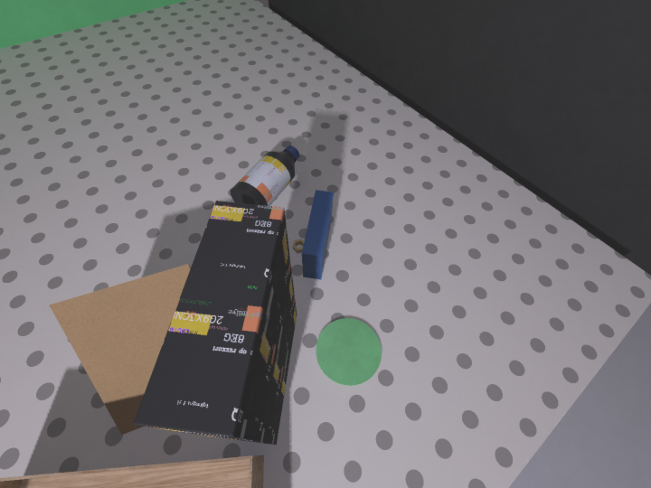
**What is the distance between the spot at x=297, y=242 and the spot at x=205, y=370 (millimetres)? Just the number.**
341

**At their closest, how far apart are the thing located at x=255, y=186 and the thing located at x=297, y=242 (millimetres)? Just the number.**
70

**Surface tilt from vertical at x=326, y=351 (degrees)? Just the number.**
90

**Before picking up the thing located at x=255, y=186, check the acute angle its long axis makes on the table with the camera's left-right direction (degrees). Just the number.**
60

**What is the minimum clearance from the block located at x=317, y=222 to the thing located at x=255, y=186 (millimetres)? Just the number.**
68

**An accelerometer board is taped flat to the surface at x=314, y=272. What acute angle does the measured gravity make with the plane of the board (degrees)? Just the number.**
0

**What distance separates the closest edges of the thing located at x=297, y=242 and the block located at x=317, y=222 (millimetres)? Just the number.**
5

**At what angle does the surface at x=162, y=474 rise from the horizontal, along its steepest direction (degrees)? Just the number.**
0

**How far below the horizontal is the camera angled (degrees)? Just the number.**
57

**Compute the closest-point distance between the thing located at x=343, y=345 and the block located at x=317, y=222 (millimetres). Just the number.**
69

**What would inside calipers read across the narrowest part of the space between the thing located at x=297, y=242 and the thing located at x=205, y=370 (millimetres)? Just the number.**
102

